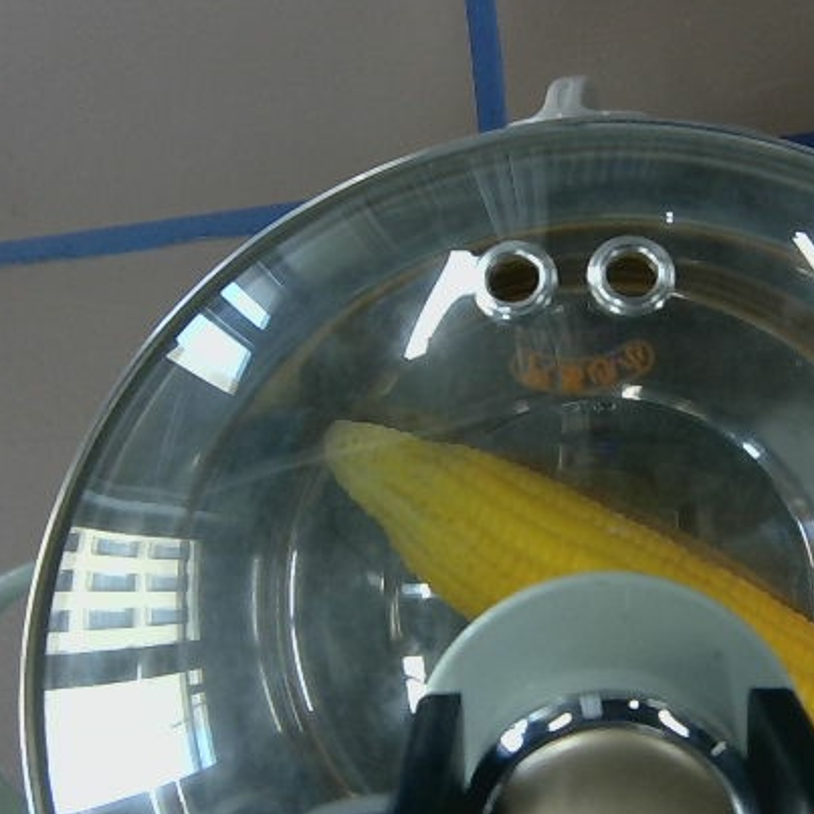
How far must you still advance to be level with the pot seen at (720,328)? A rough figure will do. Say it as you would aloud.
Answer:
Four inches.
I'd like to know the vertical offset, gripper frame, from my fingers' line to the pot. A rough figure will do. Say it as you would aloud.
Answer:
Up three inches.
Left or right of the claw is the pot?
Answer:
Right.
